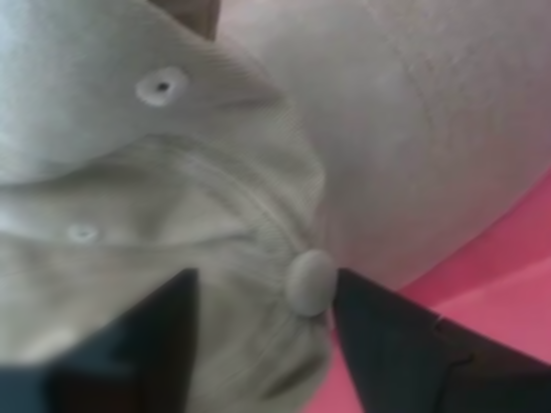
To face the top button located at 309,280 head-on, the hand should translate 1 cm to the right and 1 cm up.
